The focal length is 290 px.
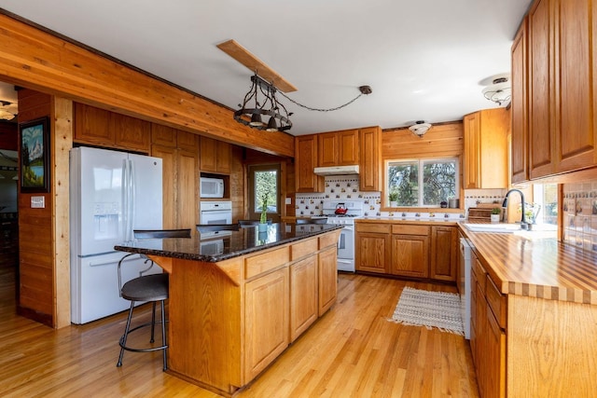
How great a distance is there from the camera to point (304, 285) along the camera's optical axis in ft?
8.10

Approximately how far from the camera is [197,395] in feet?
5.75

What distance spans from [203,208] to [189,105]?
180 cm

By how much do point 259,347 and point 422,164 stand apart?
3852 millimetres

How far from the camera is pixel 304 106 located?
11.6 feet

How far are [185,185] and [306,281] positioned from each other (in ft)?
8.15

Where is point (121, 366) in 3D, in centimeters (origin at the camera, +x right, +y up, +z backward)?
(-124, -117, -205)

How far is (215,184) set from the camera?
15.8ft

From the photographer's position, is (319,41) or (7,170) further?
(7,170)

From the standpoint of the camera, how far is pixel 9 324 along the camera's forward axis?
8.96 feet

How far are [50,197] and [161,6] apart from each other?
2.09 meters

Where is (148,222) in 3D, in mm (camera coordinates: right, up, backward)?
(-1671, -260, -3273)

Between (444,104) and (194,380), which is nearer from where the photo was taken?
(194,380)

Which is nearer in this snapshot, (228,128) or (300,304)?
(300,304)

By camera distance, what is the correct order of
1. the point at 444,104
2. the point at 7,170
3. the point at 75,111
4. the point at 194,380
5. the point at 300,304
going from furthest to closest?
the point at 7,170, the point at 444,104, the point at 75,111, the point at 300,304, the point at 194,380

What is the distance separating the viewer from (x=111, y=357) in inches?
85.4

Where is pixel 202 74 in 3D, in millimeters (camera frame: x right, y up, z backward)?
(-851, 1113, -2611)

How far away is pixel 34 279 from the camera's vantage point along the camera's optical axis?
111 inches

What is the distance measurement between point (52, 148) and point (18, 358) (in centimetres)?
173

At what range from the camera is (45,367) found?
6.67ft

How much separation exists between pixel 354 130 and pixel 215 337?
150 inches

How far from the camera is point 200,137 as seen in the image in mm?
4410

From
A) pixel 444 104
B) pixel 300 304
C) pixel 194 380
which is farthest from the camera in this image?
pixel 444 104
